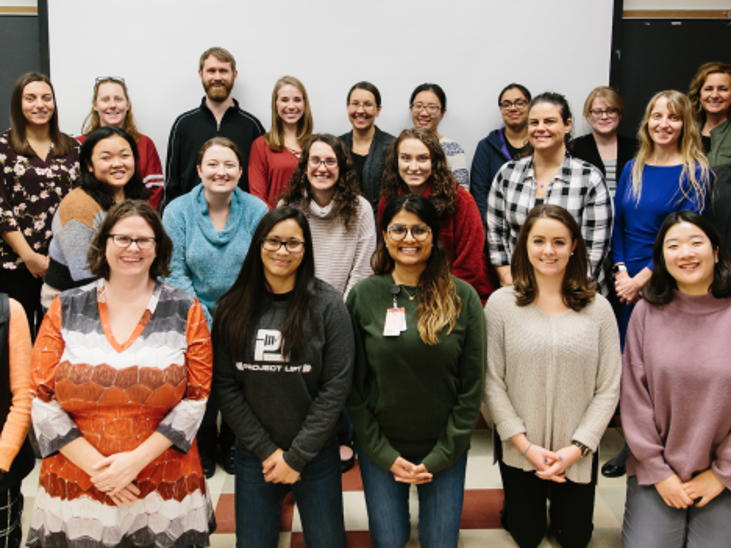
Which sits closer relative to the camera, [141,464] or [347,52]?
[141,464]

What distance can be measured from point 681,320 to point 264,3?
298cm

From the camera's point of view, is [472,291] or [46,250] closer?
[472,291]

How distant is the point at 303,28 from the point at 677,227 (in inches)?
103

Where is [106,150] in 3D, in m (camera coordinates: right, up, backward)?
(-1.06, 0.51, -2.51)

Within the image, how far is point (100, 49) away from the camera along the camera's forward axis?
375cm

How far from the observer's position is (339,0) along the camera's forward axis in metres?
3.87

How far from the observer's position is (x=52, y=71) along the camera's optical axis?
3738 mm

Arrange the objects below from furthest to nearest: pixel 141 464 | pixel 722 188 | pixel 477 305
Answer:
1. pixel 722 188
2. pixel 477 305
3. pixel 141 464

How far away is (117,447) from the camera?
1.83 meters

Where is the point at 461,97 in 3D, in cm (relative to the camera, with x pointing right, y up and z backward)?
(60, 111, -397)

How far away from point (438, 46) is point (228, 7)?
1.32 meters

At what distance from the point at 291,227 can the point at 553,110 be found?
4.70 feet

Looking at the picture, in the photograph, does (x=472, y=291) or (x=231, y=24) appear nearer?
(x=472, y=291)

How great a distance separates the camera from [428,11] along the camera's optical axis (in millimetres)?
3892

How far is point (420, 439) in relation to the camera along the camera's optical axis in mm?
2185

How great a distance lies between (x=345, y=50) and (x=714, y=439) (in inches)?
115

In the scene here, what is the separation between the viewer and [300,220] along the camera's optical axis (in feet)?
6.82

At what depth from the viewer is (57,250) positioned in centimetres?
248

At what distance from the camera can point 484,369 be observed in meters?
2.20

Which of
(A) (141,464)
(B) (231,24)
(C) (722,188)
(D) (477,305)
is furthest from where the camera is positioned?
(B) (231,24)

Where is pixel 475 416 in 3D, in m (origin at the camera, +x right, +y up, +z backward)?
(0.38, -0.49, -2.16)

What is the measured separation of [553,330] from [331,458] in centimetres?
89
